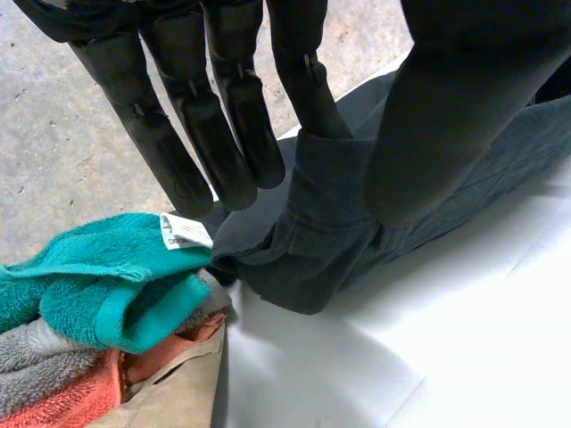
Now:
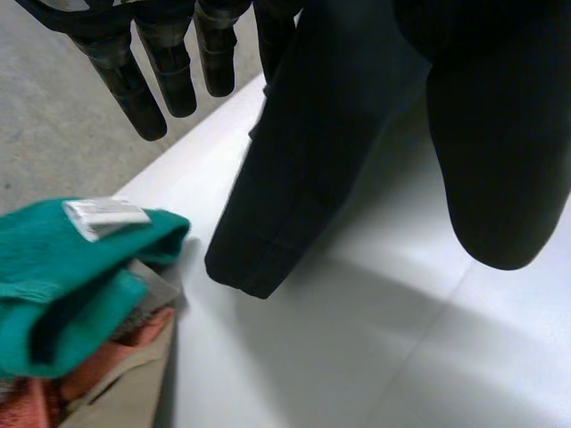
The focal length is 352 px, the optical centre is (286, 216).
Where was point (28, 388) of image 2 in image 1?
[104, 365]
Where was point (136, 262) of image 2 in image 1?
[203, 271]
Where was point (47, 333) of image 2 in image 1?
[132, 315]
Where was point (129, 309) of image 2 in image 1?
[194, 308]
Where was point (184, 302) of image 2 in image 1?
[233, 312]
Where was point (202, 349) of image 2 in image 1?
[252, 350]
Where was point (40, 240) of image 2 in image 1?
[131, 241]
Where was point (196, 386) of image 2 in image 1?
[246, 380]
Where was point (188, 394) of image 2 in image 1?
[239, 386]
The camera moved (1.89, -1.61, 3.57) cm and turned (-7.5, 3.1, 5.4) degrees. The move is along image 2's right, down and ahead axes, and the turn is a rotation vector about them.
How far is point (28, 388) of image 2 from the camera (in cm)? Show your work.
Match in image 1: (104, 365)
Lens distortion: small
Without the rotation = (104, 365) rotated by (7.5, -3.1, -5.4) degrees = (101, 333)
Shift in x = 101 - 28 = 73 px
Pixels from centre = 101 - 286 = -185 px
Depth = (focal length * move right - pixels from centre * move ahead) / shift = (352 * 1.89 - (-185) * 3.57) / 73 = (665.28 - (-660.45)) / 73 = 1325.73 / 73 = 18.2 cm
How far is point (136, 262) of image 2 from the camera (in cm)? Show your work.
Match in image 1: (203, 271)
Lens distortion: small
Without the rotation = (203, 271) rotated by (7.5, -3.1, -5.4) degrees = (187, 233)
Shift in x = 187 - 136 = 51 px
Pixels from centre = 187 - 286 = -99 px
Depth = (focal length * move right - pixels from centre * move ahead) / shift = (352 * 1.89 - (-99) * 3.57) / 51 = (665.28 - (-353.43)) / 51 = 1018.71 / 51 = 20.0 cm
